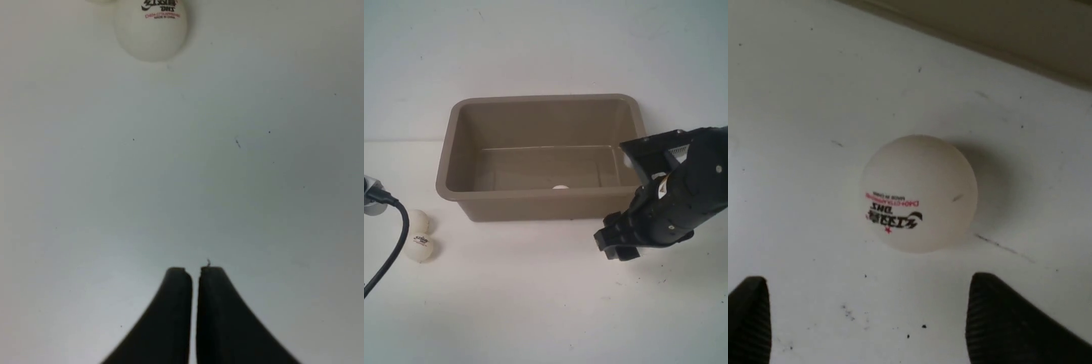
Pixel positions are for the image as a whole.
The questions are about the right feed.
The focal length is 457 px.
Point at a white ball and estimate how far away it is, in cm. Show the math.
Location: (919, 187)
Opposite edges: (919, 135), (919, 253)
Size in pixels = 253 − 135 = 118 px
True size ≈ 4.0 cm
Distance = focal length × true size / size in pixels = 457 × 4.0 / 118 = 15.5 cm
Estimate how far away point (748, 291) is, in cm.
10.4
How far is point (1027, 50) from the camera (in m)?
0.166
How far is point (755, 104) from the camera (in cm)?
19.1
